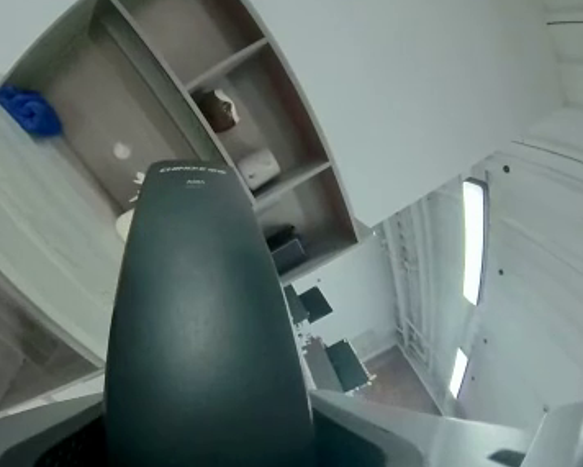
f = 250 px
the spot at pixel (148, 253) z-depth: 0.089 metres
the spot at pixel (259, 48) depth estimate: 0.486 metres
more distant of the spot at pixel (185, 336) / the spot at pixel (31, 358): The spot at pixel (31, 358)
